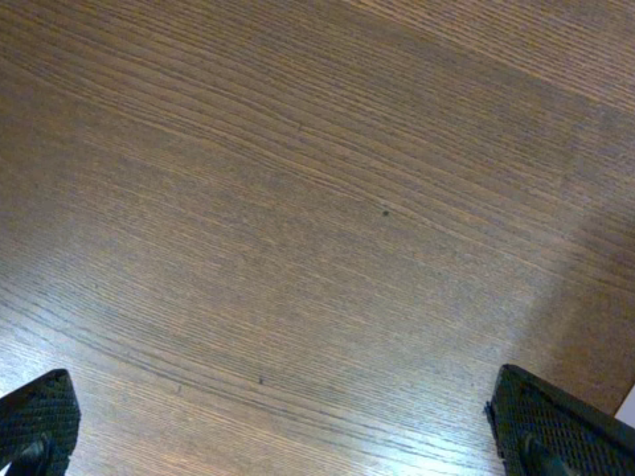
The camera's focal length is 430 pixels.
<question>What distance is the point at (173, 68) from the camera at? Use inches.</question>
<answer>about 10.0 in</answer>
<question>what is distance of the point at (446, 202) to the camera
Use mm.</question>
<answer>about 273 mm</answer>
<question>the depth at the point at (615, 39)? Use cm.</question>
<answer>about 25.6 cm</answer>
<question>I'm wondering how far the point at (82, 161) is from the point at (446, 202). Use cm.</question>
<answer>about 23.1 cm</answer>
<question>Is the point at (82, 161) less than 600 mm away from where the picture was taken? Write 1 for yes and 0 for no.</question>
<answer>1</answer>
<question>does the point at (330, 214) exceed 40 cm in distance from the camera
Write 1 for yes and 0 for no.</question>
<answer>0</answer>
